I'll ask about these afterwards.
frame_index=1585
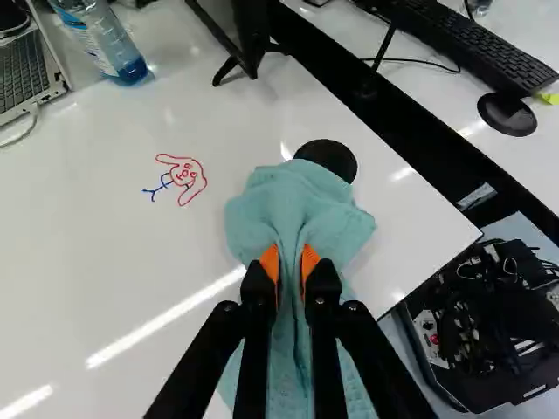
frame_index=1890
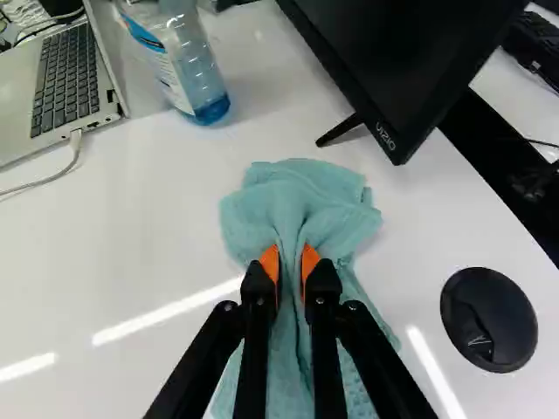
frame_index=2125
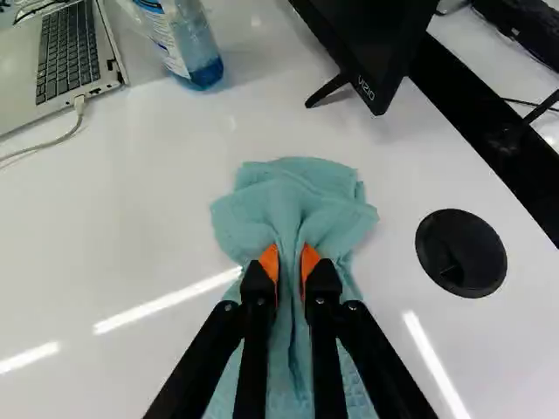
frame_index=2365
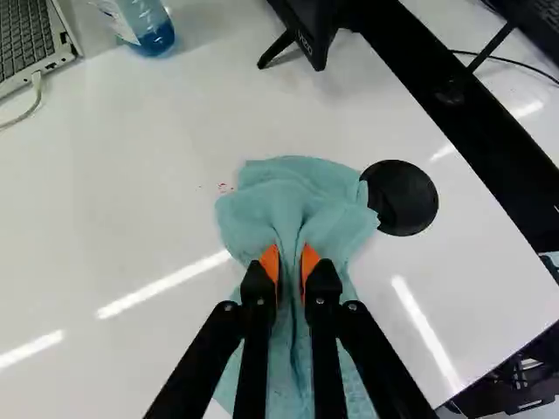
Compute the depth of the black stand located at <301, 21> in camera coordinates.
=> 8.3 inches
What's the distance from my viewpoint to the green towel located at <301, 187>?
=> 7.6 inches
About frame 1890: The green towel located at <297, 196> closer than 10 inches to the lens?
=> Yes
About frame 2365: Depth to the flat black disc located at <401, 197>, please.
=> 9.0 inches
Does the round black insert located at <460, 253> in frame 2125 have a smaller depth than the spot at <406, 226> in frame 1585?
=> Yes
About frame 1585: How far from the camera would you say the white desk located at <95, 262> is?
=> 9.6 inches
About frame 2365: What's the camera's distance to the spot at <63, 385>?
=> 7.4 inches
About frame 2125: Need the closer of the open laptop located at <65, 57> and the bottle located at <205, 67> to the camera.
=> The bottle
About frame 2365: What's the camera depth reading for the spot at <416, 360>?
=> 7.5 inches
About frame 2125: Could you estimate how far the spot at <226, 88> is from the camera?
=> 11.7 inches
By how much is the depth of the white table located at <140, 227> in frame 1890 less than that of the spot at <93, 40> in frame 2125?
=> 4.0 inches
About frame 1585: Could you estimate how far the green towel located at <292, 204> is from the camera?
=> 7.1 inches
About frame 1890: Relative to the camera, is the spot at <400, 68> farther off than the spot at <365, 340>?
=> Yes
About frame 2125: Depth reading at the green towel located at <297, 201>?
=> 7.2 inches
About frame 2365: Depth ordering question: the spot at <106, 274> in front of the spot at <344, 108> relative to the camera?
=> Yes
